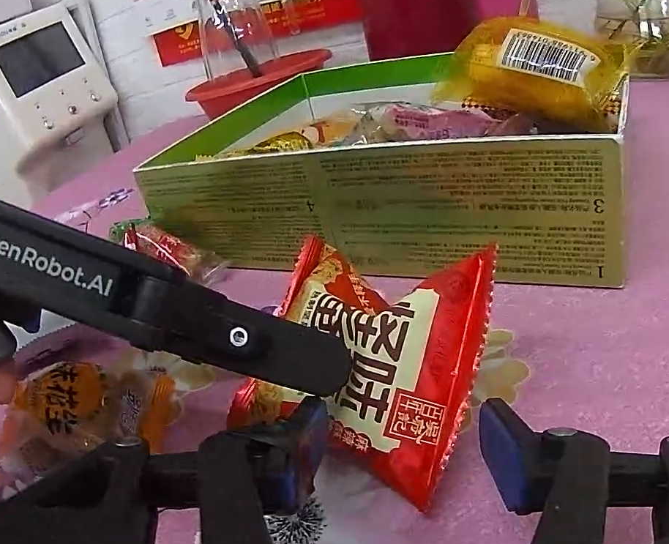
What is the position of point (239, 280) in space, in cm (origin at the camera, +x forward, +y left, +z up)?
(30.9, 5.4, -0.5)

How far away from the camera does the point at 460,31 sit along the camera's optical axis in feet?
1.776

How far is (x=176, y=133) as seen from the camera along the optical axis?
764 millimetres

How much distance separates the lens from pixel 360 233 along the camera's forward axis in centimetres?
26.0

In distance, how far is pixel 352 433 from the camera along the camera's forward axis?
0.161 metres

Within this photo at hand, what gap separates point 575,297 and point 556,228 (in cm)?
3.1

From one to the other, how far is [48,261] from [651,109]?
1.480ft

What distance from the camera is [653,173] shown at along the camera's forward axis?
0.290 metres

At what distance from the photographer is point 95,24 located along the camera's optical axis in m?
0.818

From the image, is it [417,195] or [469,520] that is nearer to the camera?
[469,520]

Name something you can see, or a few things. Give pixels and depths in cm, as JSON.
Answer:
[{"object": "red packet", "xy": [403, 354], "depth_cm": 14.9}, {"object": "orange packet", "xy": [66, 405], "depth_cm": 18.8}, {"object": "yellow packet", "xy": [542, 69], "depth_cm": 24.1}, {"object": "green box", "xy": [403, 215], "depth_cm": 24.2}]

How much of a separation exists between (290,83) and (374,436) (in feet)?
1.194

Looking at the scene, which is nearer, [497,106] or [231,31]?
[497,106]

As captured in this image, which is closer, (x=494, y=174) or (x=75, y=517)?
(x=75, y=517)

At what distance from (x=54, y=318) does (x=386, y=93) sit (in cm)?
30.3

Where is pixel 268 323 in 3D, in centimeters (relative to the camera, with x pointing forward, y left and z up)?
(13.7, 1.7, -1.3)

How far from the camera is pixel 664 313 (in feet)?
0.618

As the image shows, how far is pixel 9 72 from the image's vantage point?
2.261 ft
